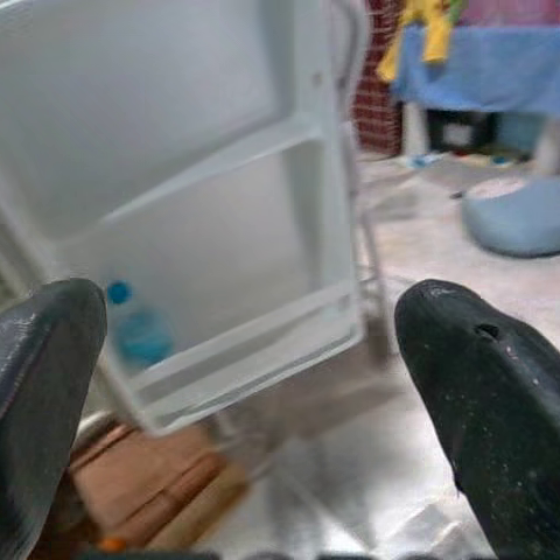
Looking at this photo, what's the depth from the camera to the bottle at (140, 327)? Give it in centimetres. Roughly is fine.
64 cm

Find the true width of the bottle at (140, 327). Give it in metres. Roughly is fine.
0.06 m

